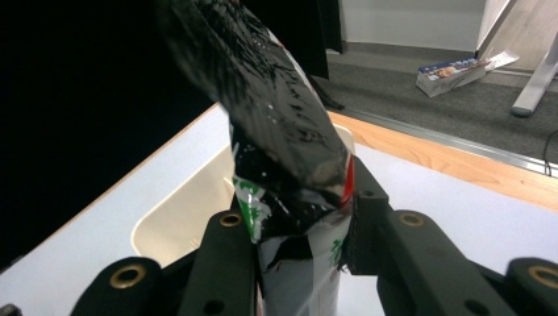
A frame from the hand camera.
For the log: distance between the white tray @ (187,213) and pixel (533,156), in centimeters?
123.7 cm
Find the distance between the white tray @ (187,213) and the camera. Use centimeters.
34.3 cm
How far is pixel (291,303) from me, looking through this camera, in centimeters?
7.6 cm
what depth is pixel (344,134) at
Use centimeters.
31.5 cm
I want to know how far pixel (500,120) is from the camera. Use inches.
46.1 in
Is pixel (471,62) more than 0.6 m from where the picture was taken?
yes
